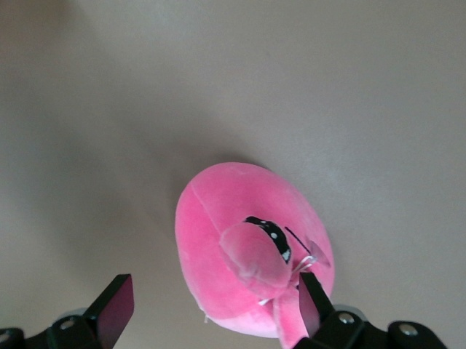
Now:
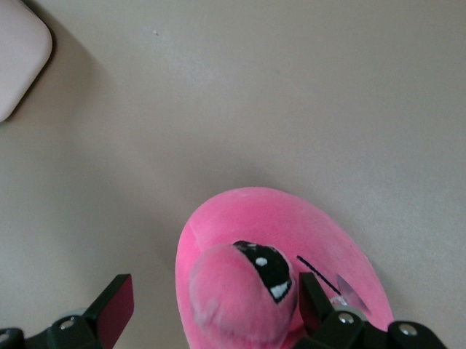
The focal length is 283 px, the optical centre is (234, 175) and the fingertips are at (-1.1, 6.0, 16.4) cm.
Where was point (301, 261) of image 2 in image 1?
[287, 230]
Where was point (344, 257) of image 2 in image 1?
[312, 226]
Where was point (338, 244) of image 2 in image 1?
[309, 217]
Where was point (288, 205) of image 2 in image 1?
[277, 185]
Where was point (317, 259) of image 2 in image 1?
[297, 229]
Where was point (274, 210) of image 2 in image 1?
[268, 190]
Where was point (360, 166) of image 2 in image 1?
[324, 151]
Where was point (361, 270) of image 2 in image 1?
[321, 235]
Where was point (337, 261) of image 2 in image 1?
[308, 230]
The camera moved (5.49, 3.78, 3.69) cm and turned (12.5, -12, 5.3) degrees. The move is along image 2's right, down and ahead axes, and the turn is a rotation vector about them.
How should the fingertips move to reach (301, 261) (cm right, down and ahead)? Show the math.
Same point in image 1: (287, 230)
Lens distortion: small
Without the rotation = (287, 230) rotated by (-12.5, 12, -5.3) degrees = (367, 296)
Disparity in x = 367 - 301 = 66 px
Pixels from centre = 367 - 234 = 133 px
Depth = (focal length · move right - pixels from centre · move ahead) / disparity = (283 · 5.49 - 133 · 3.69) / 66 = (1553.67 - 490.77) / 66 = 1062.9 / 66 = 16.1 cm
Right of the camera = (x - centre x) · depth / focal length = (301 - 234) · 16.1 / 283 = 3.8 cm
Down from the camera = (y - centre y) · depth / focal length = (261 - 175) · 16.1 / 283 = 4.9 cm
From the fingertips = (right, down, depth) - fingertips = (3.8, 4.9, 16.1) - (-1.1, 6.0, 16.4) = (4.9, -1.1, -0.3) cm
Between the fingers? maybe
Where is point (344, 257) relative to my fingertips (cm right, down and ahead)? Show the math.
Same point in image 1: (312, 226)
Lens distortion: small
Without the rotation = (312, 226) rotated by (-12.5, 12, -5.3) degrees = (397, 290)
Disparity in x = 397 - 344 = 53 px
Pixels from centre = 397 - 234 = 163 px
Depth = (focal length · move right - pixels from centre · move ahead) / disparity = (283 · 5.49 - 163 · 3.69) / 53 = (1553.67 - 601.47) / 53 = 952.2 / 53 = 18.0 cm
Right of the camera = (x - centre x) · depth / focal length = (344 - 234) · 18.0 / 283 = 7.0 cm
Down from the camera = (y - centre y) · depth / focal length = (257 - 175) · 18.0 / 283 = 5.2 cm
From the fingertips = (right, down, depth) - fingertips = (7.0, 5.2, 18.0) - (-1.1, 6.0, 16.4) = (8.1, -0.8, 1.6) cm
Between the fingers? no
